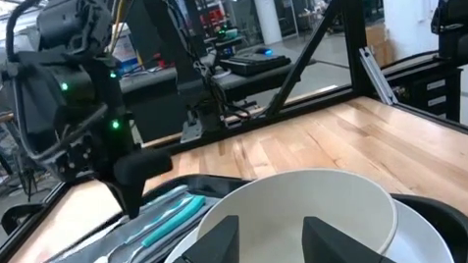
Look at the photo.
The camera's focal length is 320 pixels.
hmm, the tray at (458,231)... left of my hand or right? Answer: Confirmed: right.
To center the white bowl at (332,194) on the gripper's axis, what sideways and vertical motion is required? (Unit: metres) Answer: Move 0.078 metres to the right and 0.072 metres down.
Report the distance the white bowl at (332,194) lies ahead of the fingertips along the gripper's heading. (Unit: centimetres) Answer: 19.3 centimetres along the approach axis.
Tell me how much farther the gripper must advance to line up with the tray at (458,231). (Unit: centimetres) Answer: 14.4 centimetres ahead.
